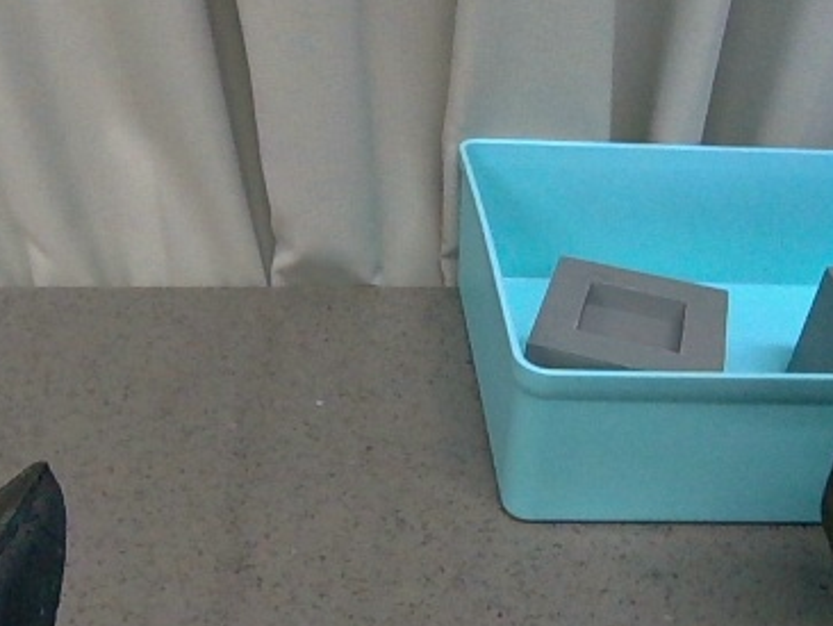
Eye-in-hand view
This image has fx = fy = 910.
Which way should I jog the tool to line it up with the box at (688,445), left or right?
right
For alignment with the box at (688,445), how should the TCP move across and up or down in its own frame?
right 14.6 cm and down 19.0 cm
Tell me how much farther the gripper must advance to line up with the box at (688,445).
25.1 cm
